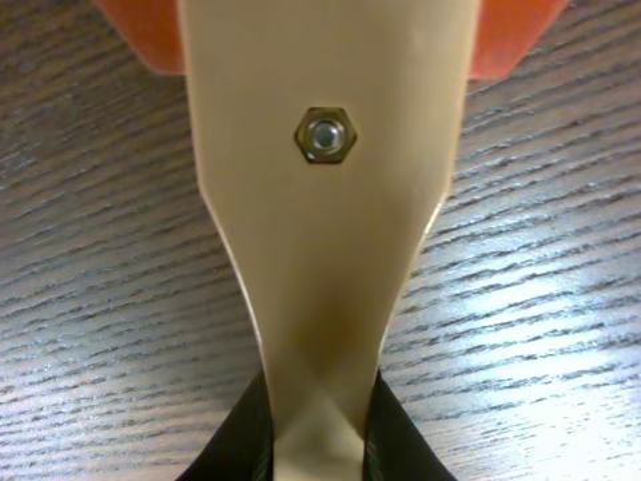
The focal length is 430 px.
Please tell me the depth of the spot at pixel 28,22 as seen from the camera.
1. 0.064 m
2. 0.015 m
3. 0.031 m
1
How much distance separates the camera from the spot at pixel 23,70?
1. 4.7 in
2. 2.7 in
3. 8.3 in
2
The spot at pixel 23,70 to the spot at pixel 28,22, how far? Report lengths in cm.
0.7 cm
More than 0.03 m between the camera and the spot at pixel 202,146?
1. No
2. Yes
2
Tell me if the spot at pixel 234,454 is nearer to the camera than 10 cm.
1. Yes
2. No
1
